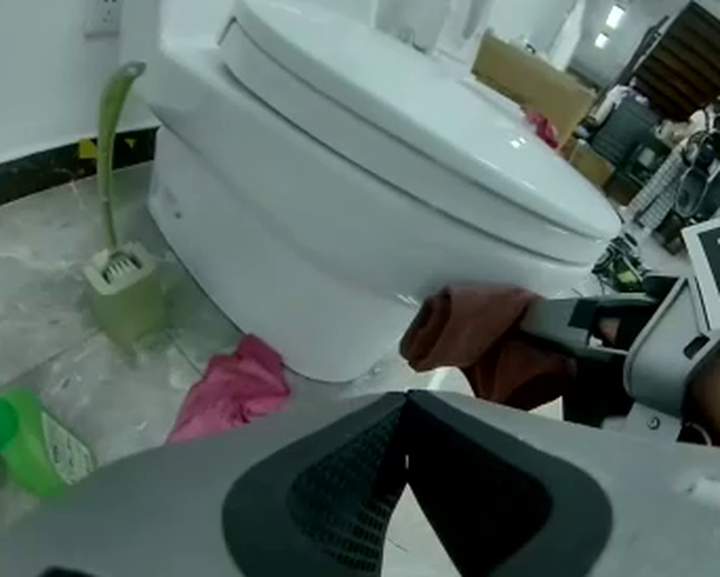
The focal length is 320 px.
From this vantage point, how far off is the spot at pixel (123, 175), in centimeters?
Around 64 cm.

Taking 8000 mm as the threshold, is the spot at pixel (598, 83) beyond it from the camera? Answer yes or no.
no

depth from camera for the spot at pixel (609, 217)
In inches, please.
8 in or so.

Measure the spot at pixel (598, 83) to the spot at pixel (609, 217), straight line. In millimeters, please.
I'd say 5570 mm.

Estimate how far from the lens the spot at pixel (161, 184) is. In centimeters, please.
Roughly 56 cm from the viewpoint.

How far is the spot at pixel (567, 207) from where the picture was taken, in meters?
Depth: 0.18 m.

